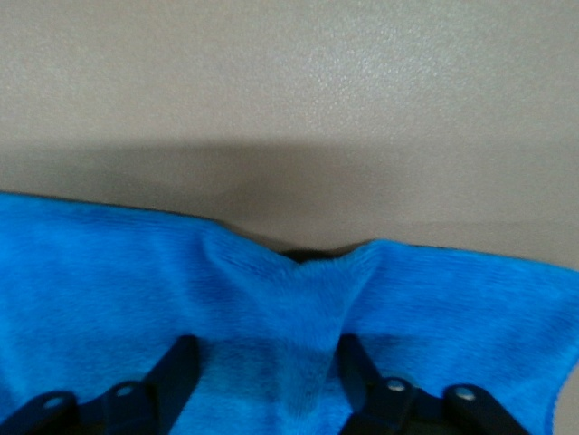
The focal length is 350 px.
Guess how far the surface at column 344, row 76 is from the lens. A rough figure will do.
~5 inches.
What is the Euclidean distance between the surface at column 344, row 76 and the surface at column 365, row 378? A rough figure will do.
~4 inches.
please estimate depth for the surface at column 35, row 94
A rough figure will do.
~5 inches.
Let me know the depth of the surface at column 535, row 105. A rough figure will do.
~5 inches.
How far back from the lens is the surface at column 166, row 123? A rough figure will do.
~5 inches.
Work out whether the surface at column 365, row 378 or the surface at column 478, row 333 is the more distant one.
The surface at column 478, row 333.
